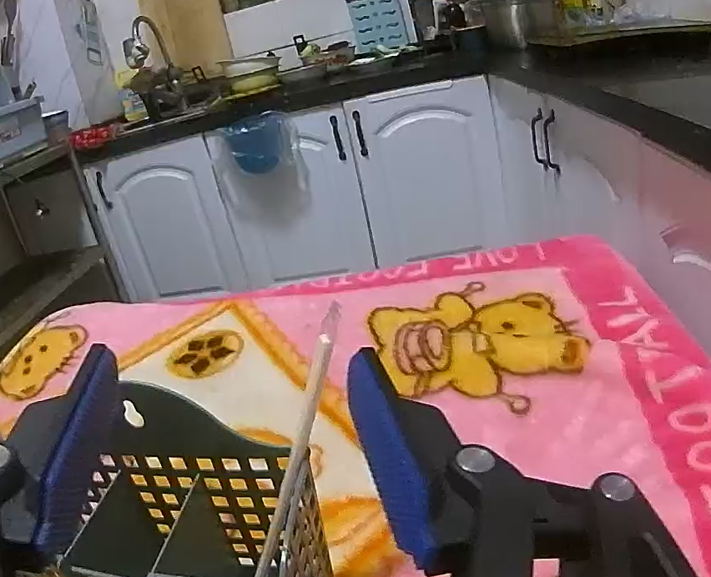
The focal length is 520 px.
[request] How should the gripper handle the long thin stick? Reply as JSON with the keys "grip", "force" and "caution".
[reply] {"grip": "pinch the shaft between both fingers", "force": "gentle but firm", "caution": "keep it from twisting or catching on nearby edges"}
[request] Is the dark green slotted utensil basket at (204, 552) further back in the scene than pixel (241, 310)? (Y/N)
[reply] N
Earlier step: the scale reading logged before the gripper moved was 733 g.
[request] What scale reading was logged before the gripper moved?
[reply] The logged scale reading was 733 g.
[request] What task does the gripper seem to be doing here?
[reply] Handling a thin stick at a holder
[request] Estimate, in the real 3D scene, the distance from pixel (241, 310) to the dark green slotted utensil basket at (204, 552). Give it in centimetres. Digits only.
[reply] 41.2
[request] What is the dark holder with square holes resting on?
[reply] It is resting on a pink cloth with yellow cartoon animals on it.
